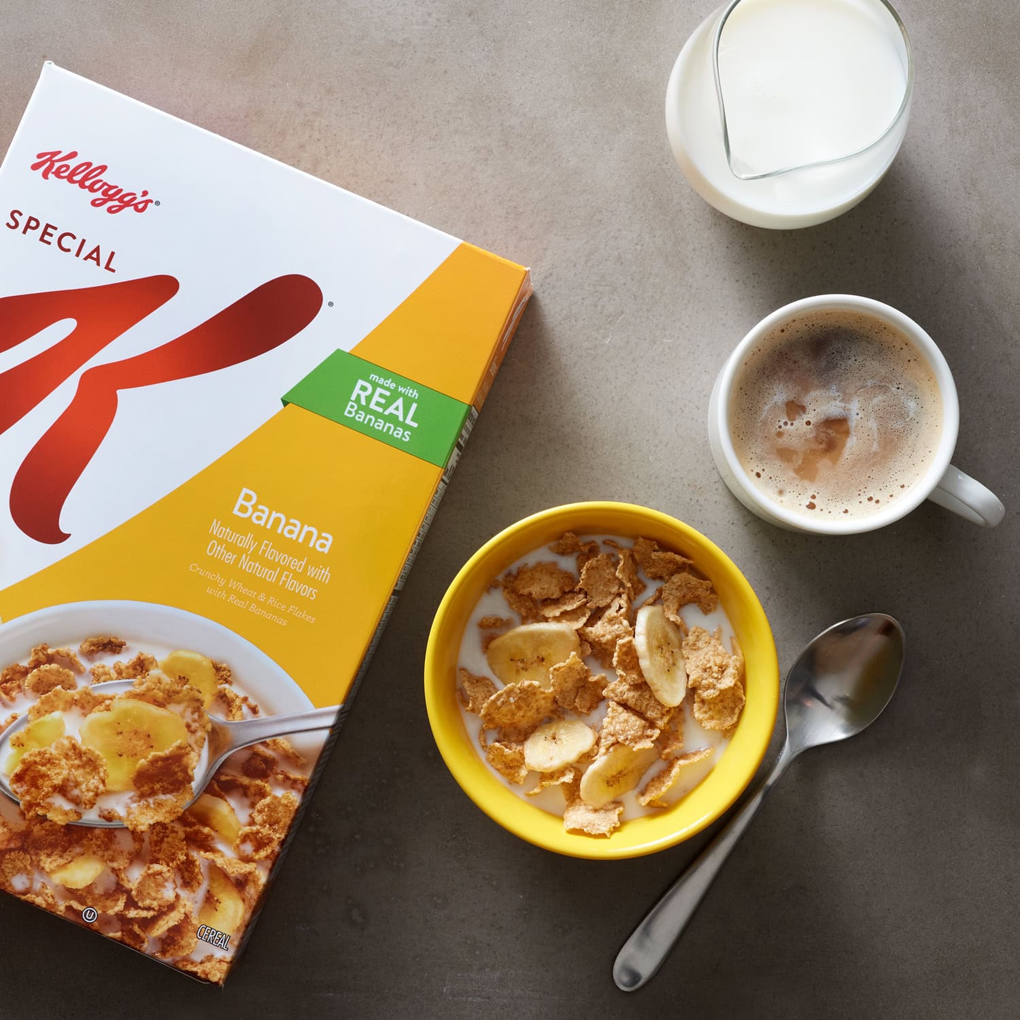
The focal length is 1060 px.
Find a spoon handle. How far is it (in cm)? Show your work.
Pixel: (685, 895)
Edge pixels: (617, 987), (789, 752)
Size in pixels = √((789 − 617)² + (987 − 752)²) = 291 px
Real size ≈ 11.7 cm
Distance = focal length × real size ÷ size in pixels = 1060 × 11.7 ÷ 291 = 42.6 cm
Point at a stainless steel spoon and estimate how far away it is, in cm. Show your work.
Pixel: (812, 720)
Edge pixels: (619, 987), (889, 616)
Size in pixels = √((889 − 619)² + (987 − 616)²) = 459 px
Real size ≈ 18.4 cm
Distance = focal length × real size ÷ size in pixels = 1060 × 18.4 ÷ 459 = 42.5 cm
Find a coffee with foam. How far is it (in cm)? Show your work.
Pixel: (836, 414)
Edge pixels: (729, 422), (942, 406)
Size in pixels = √((942 − 729)² + (422 − 406)²) = 214 px
Real size ≈ 7.9 cm
Distance = focal length × real size ÷ size in pixels = 1060 × 7.9 ÷ 214 = 39.1 cm
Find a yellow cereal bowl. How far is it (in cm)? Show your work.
Pixel: (701, 793)
Edge pixels: (450, 585), (750, 778)
Size in pixels = √((750 − 450)² + (778 − 585)²) = 357 px
Real size ≈ 12.7 cm
Distance = focal length × real size ÷ size in pixels = 1060 × 12.7 ÷ 357 = 37.7 cm
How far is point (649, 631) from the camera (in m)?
0.375
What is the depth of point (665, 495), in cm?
42.7
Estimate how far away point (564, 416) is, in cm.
42.8
